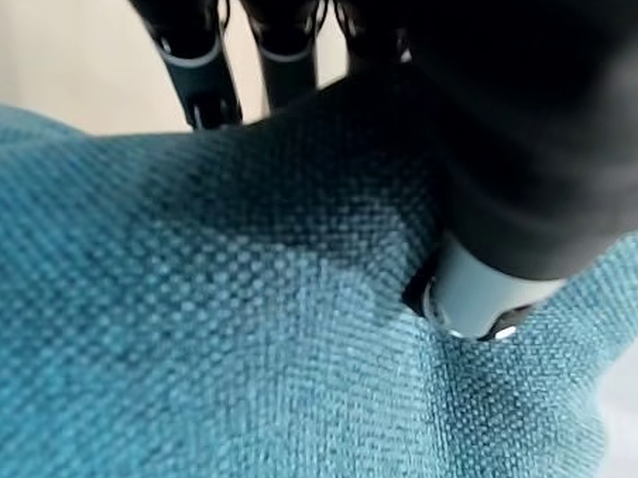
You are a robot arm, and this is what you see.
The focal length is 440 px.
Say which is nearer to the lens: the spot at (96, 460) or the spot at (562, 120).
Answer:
spot at (562, 120)
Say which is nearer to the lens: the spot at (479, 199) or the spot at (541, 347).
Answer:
spot at (479, 199)
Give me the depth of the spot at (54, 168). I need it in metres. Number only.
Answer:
0.087
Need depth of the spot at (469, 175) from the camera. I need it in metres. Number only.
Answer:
0.069
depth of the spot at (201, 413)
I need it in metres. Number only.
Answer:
0.082
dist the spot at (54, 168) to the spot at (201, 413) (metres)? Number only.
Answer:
0.053
